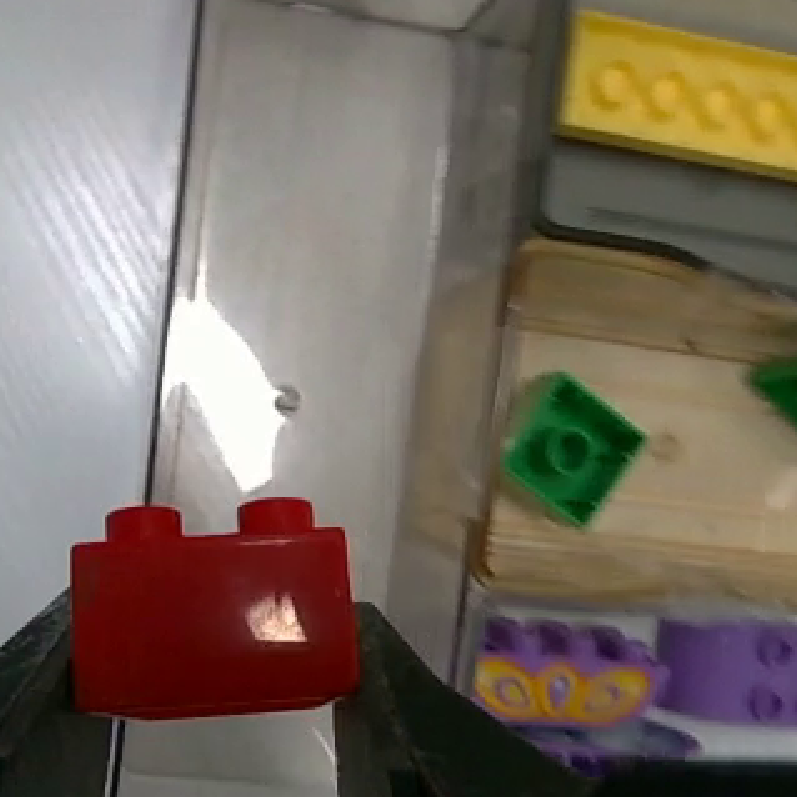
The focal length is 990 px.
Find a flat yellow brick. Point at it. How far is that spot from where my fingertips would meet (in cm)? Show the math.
Where the fingertips would meet: pixel (224, 616), depth ≈ 14.9 cm
Flat yellow brick: pixel (723, 98), depth ≈ 27.4 cm
Ahead = object depth - fingertip depth = 27.4 - 14.9 = 12.5 cm
Right of the fingertips ≈ 13.5 cm
Down from the fingertips ≈ -13.2 cm
Total distance = sqrt(ahead^2 + right^2 + down^2) = sqrt(12.5^2 + 13.5^2 + (-13.2)^2) = 22.6 cm
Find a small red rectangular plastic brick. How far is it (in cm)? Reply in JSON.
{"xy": [211, 618], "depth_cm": 11.3}
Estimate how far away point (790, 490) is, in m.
0.303
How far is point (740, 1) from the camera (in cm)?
25.2
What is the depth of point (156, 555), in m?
0.114
